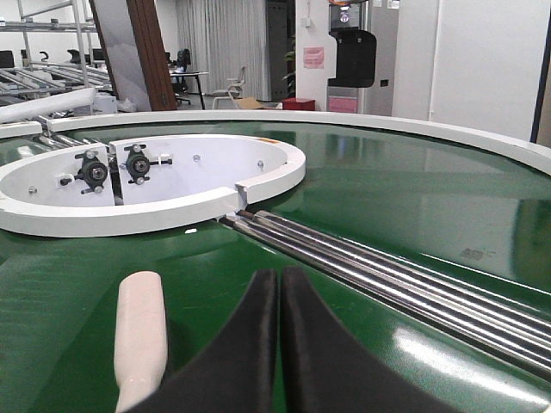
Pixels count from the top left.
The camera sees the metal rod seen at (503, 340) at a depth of 393mm.
